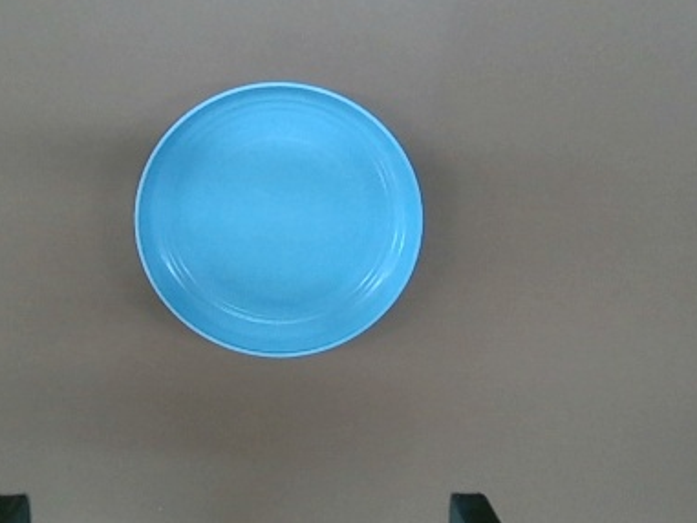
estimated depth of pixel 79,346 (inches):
21
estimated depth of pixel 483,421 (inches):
23
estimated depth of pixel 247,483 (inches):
23
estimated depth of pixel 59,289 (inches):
20
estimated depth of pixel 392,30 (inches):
19
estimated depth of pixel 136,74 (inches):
18
